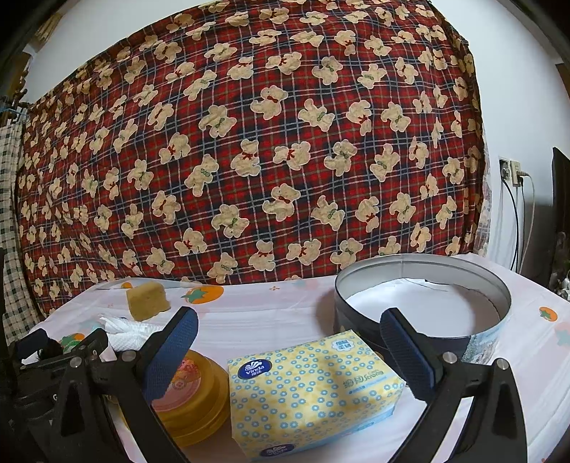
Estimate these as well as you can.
deeper object, the point at <313, 320> vs the gold tin lid at <200, 399> = point at <313, 320>
farther object (the yellow tissue pack at <311, 393> | the point at <418, 86>) = point at <418, 86>
depth to the tomato-print tablecloth at <286, 303> (inches) = 15.0
nearer item, the point at <231, 153> vs the round dark tin at <423, 303> = round dark tin at <423, 303>
the point at <311, 188> compared to the point at <165, 364>, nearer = point at <165, 364>
the point at <418, 325> camera depth (inches) = 10.1
depth to the point at <381, 422> (inches) = 4.9
distance the round dark tin at <423, 303> to the yellow tissue pack at <311, 393> (inches) = 11.0
